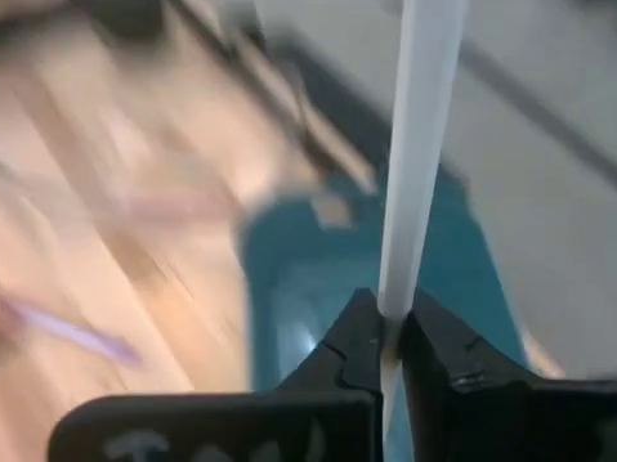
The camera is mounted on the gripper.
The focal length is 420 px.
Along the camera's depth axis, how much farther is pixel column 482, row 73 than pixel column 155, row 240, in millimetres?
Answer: About 1339 mm.
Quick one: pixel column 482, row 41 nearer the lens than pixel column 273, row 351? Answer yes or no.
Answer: No.
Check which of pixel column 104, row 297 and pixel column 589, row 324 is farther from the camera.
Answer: Pixel column 589, row 324.
